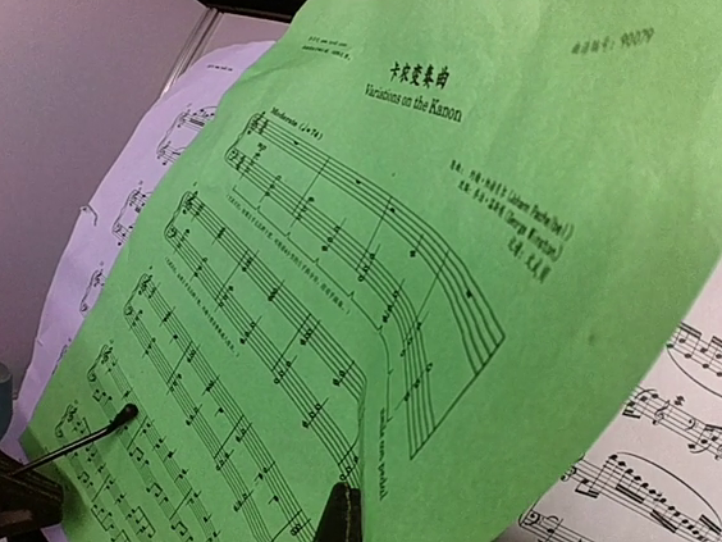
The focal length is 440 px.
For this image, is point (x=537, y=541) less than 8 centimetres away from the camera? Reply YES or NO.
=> NO
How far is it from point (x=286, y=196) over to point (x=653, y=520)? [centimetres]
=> 15.2
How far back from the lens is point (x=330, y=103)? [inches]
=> 5.5
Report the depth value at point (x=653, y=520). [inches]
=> 3.6
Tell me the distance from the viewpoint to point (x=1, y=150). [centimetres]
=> 56.7
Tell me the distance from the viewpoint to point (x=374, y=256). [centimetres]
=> 11.8
